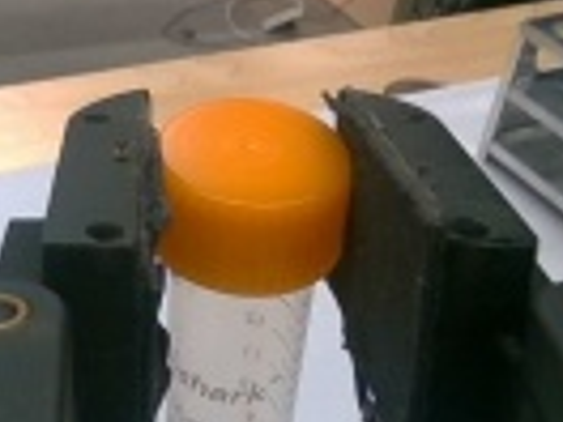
Comparing how far the point at x=543, y=402 and the point at x=266, y=87 are from the camera, the farther is the point at x=266, y=87.
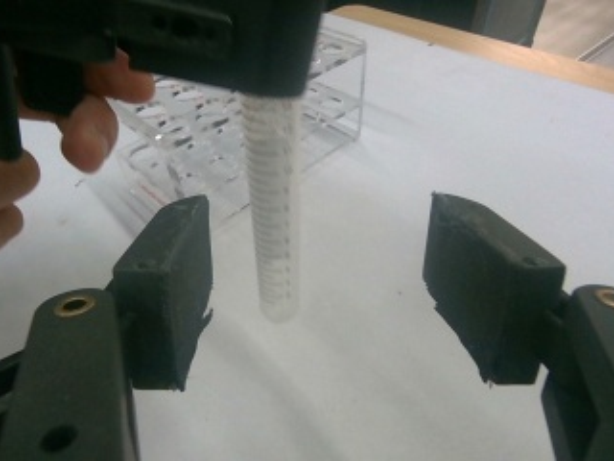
Comparing how far the point at x=476, y=125 and the point at x=70, y=342 are from the camera, the farther is the point at x=476, y=125.
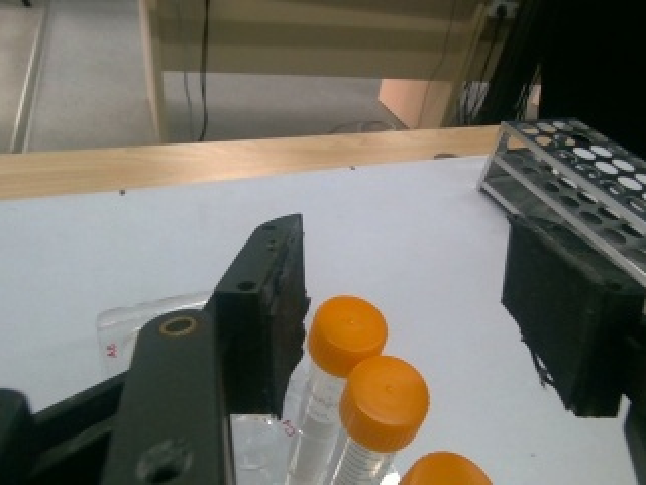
Comparing how far the point at x=57, y=253 and the point at x=330, y=352 are from the camera, the farther is the point at x=57, y=253.
